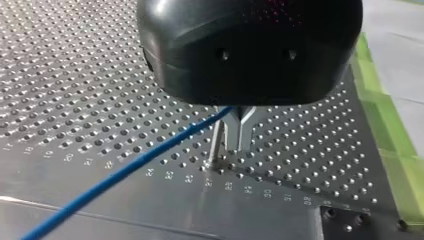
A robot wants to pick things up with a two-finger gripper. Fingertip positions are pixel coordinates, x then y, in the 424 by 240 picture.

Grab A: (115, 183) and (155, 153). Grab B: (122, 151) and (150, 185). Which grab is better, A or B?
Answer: B

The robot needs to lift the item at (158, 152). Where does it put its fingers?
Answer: [[130, 154], [150, 176]]

